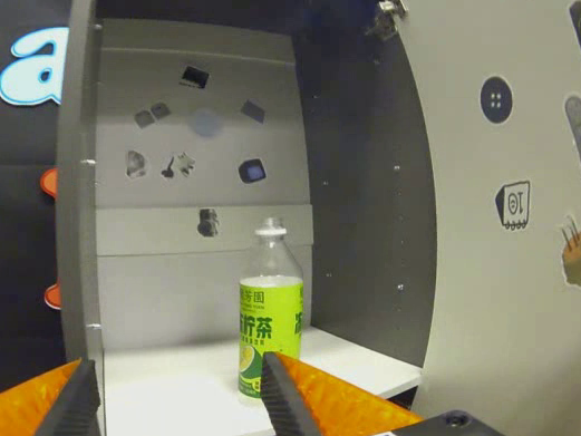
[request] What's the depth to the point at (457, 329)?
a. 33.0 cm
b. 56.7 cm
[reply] a
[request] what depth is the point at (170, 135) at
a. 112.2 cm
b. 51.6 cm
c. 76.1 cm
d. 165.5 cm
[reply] b
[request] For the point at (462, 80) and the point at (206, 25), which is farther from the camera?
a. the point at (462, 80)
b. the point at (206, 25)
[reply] b
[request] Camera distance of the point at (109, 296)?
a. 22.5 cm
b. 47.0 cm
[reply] b
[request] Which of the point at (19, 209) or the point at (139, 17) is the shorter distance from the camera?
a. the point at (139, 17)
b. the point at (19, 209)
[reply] a
